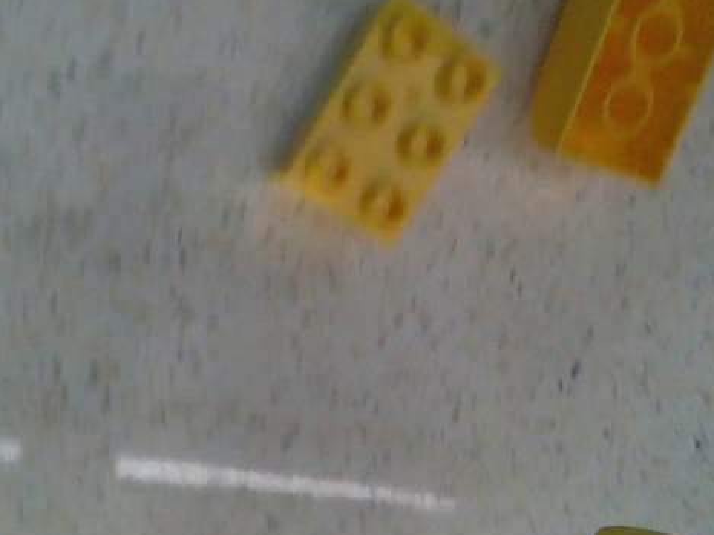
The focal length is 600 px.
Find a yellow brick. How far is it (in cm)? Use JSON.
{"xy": [391, 118], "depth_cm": 13.4}
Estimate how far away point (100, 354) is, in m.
0.161
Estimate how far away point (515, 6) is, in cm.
14.9
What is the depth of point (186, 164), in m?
0.148
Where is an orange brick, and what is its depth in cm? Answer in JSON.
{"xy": [641, 65], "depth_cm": 13.8}
